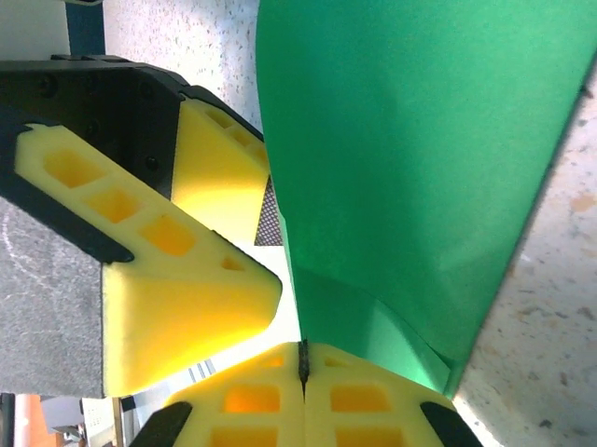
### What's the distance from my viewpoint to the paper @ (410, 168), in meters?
I'd estimate 0.092 meters.

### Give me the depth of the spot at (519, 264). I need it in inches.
The camera is 2.9 inches from the spot at (519, 264).

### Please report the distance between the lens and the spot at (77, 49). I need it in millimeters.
Around 569 millimeters.

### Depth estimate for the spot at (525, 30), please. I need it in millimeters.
Maybe 67 millimeters.

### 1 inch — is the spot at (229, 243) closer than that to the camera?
Nope

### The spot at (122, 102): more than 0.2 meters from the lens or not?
Nope

